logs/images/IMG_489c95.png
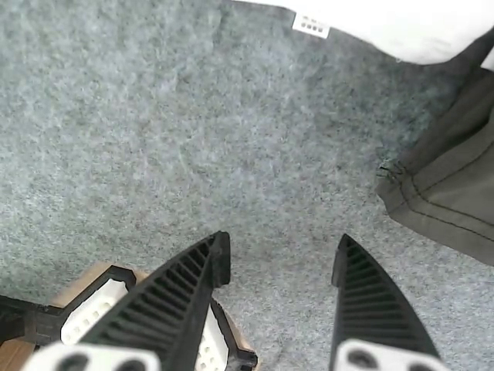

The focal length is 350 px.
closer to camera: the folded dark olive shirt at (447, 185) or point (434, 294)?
the folded dark olive shirt at (447, 185)
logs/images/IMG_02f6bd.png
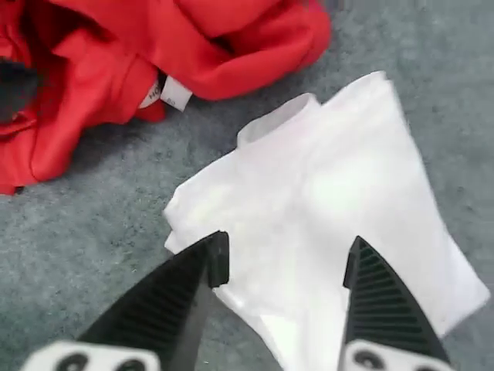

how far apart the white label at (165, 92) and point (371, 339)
15.1 centimeters
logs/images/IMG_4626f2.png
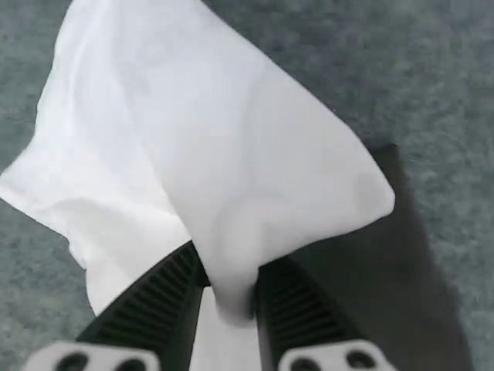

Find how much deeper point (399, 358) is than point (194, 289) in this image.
9.3 centimeters
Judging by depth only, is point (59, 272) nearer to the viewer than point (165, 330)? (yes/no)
no
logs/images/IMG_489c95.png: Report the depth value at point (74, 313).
22.5 centimeters
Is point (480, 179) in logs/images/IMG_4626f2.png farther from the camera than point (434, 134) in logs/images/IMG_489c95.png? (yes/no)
yes
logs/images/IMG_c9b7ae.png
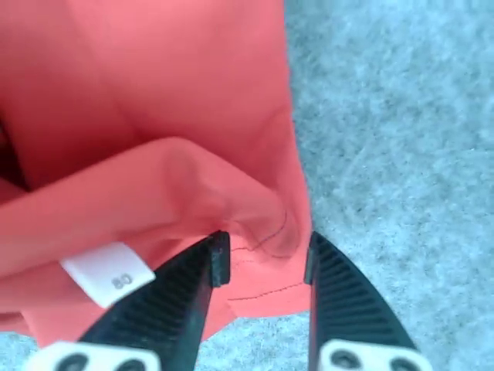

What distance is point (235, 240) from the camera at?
13.7 centimeters
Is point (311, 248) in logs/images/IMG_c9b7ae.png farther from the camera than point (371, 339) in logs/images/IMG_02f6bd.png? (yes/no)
yes
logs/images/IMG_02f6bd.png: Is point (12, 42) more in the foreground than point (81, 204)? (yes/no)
yes
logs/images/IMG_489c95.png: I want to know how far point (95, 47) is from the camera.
15.4 centimeters
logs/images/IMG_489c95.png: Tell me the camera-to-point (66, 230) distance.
20.4 centimeters
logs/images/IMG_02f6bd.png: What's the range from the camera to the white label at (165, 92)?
18.2 centimeters
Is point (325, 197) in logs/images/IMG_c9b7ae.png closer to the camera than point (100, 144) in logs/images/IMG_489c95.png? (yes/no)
yes
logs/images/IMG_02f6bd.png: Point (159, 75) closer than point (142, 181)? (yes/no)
yes
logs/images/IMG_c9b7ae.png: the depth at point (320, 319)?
8.9 centimeters
